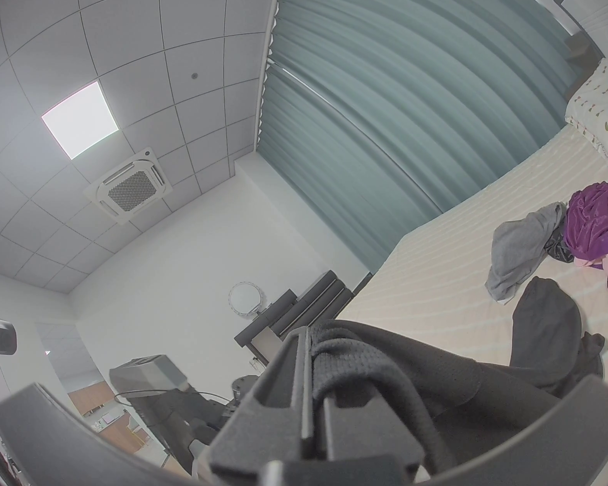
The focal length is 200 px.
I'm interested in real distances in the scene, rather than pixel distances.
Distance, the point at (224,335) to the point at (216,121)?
Approx. 291.4 cm.

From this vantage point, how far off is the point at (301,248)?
Approx. 318.7 cm.

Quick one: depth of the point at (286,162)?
Approx. 287.7 cm.

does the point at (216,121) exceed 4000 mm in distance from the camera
No.

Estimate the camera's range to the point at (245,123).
Approx. 257.3 cm.

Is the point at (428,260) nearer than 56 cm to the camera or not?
No.

